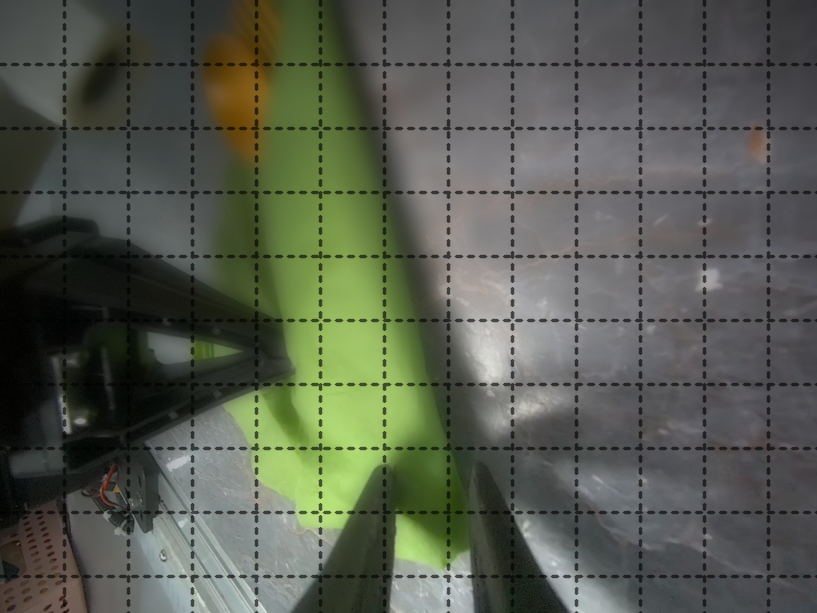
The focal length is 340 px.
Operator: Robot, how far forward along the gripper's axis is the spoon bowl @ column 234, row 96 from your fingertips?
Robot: Around 10.1 centimetres.
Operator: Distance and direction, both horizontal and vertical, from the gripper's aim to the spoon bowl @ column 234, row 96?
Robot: Left: 8.0 centimetres / up: 9.2 centimetres.
